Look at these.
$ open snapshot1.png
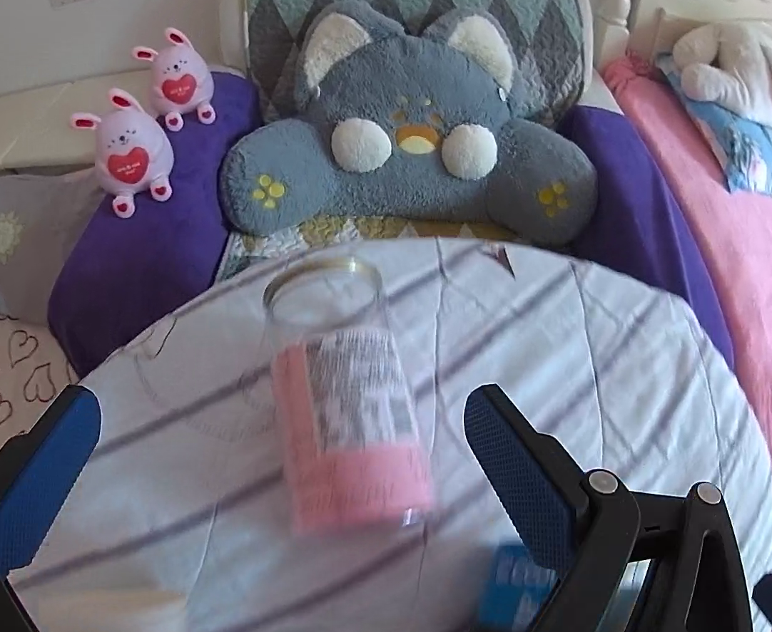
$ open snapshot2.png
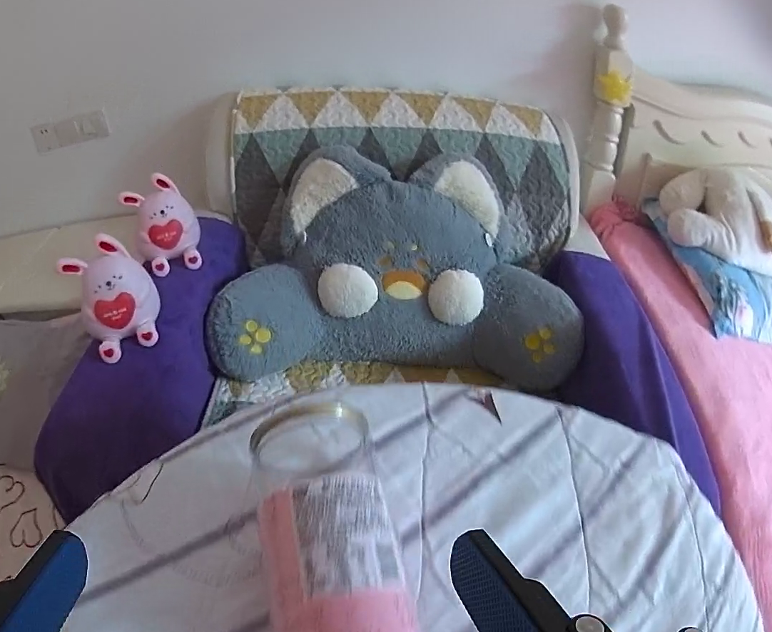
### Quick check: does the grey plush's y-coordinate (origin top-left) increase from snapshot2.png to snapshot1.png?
No

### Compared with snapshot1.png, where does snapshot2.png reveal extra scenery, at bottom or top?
Top

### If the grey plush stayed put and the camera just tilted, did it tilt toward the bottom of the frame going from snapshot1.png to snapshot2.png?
No

